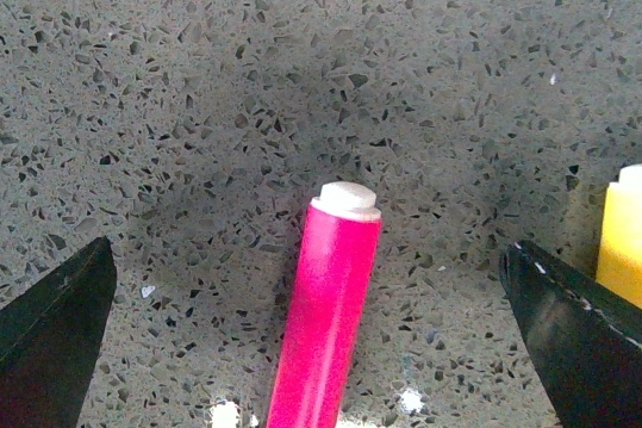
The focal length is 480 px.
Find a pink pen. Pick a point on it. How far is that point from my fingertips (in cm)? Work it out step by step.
Where the fingertips would meet: at (298, 254), depth ≈ 10.0 cm
Pink pen: at (326, 309), depth ≈ 9.7 cm
Forward = object depth - fingertip depth = 9.7 - 10.0 = -0.3 cm
Right of the fingertips ≈ 0.6 cm
Down from the fingertips ≈ 1.1 cm
Total distance = sqrt(forward^2 + right^2 + down^2) = sqrt((-0.3)^2 + 0.6^2 + 1.1^2) = 1.3 cm
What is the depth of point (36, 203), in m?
0.109
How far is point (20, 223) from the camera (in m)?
0.109
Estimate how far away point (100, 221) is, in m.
0.109
